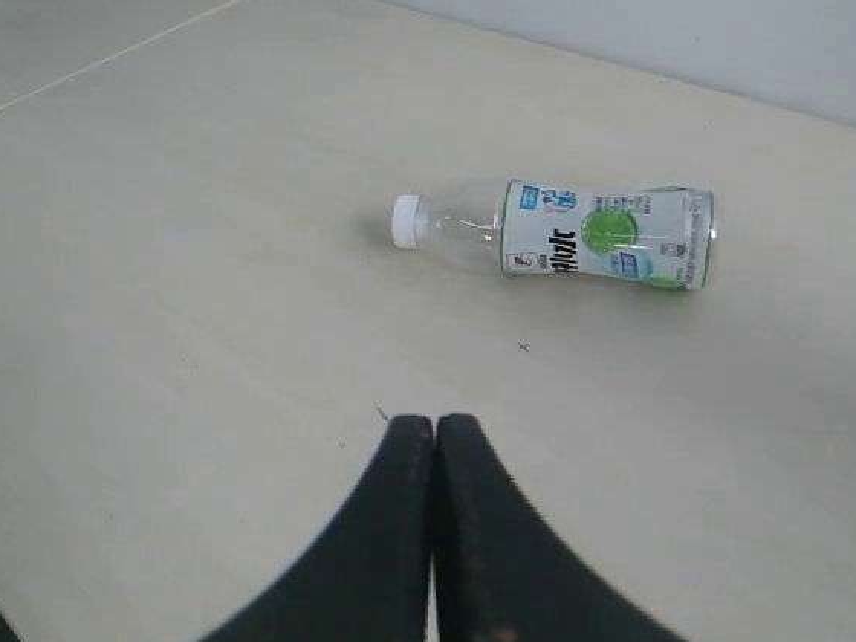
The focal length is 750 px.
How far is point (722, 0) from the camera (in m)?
0.682
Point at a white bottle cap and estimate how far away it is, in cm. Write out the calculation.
Location: (407, 205)
Edges: (403, 248), (406, 195)
Apparent size = √((406 − 403)² + (248 − 195)²) = 53 px
Physical size ≈ 4.0 cm
Distance = focal length × physical size ÷ apparent size = 750 × 4.0 ÷ 53 = 56.6 cm
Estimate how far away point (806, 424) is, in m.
0.448
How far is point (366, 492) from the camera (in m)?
0.091
